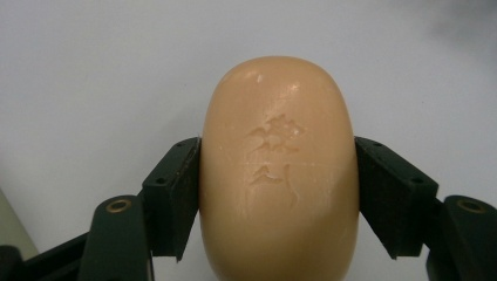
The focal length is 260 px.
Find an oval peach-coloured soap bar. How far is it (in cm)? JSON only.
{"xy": [280, 180], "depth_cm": 7.6}
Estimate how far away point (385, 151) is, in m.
0.084
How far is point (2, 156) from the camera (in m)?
0.173
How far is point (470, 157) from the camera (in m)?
0.160
